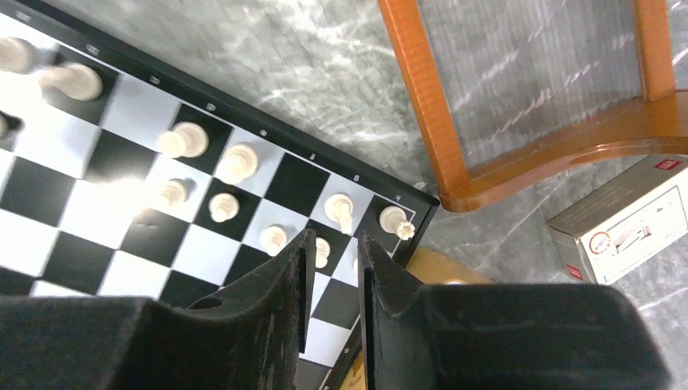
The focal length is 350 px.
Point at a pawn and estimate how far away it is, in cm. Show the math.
Location: (72, 77)
Edges: (45, 70), (101, 89)
Span in the image = sqrt((101 - 45)^2 + (89 - 70)^2) = 59 px
Physical span: about 2.7 cm
Depth = focal length * physical span / span in the image = 350 * 2.7 / 59 = 16.0 cm
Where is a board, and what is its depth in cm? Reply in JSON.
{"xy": [92, 245], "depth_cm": 20.2}
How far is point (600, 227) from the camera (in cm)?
25.2
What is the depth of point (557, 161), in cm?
22.3
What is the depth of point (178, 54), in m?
0.20
